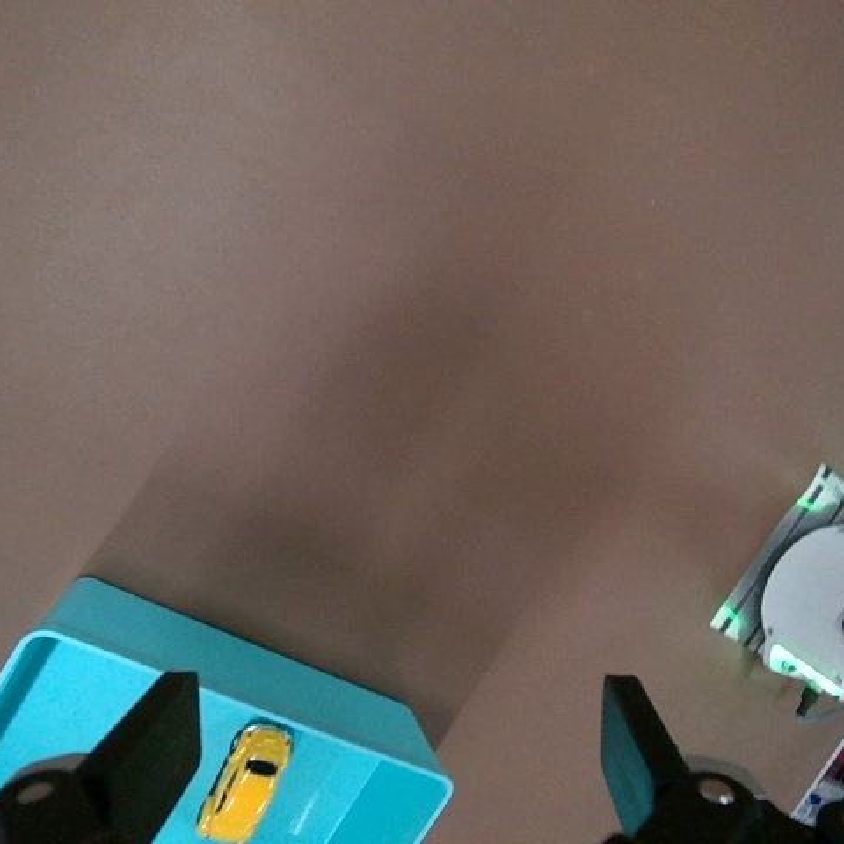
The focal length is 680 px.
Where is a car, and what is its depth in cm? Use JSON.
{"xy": [245, 781], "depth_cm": 53.4}
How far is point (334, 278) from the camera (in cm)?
50.2
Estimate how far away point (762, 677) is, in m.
0.71
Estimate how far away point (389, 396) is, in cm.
53.3
